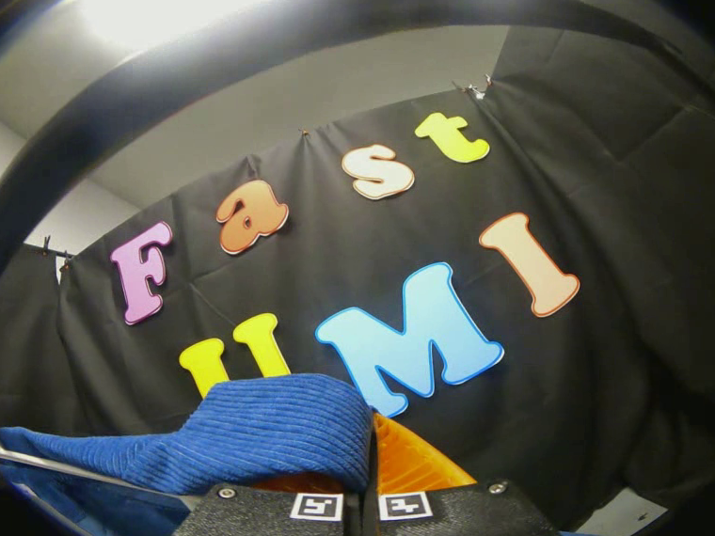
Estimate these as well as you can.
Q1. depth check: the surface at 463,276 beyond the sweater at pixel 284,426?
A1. yep

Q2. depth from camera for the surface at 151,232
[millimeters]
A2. 872 millimeters

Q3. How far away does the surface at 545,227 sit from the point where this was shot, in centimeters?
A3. 76.0 centimeters

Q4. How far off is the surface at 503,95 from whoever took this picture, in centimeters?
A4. 81.5 centimeters

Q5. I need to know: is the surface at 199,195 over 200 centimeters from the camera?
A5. nope

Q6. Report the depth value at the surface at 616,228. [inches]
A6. 23.3 inches

